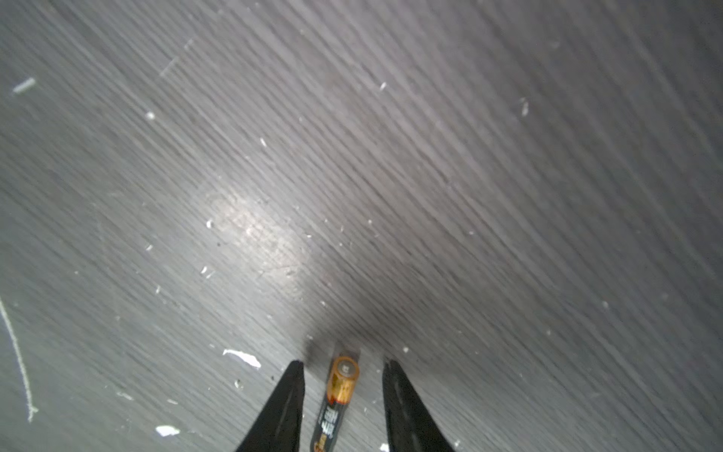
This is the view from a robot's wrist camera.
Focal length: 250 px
z offset the spot at pixel (151,412) from the spot at pixel (365,221) (inches) ... 1.3
the spot at pixel (483,393) distance from lens (inches) ... 3.9
distant one of the spot at pixel (488,159), the spot at pixel (214,432) ... spot at pixel (214,432)
3D distance between the spot at pixel (483,393) and the spot at pixel (214,432) (inches) ... 4.7
distance from camera to the spot at pixel (383,47) (inches) ... 2.8
the spot at pixel (451,132) distance from viewpoint (inches) ... 3.0
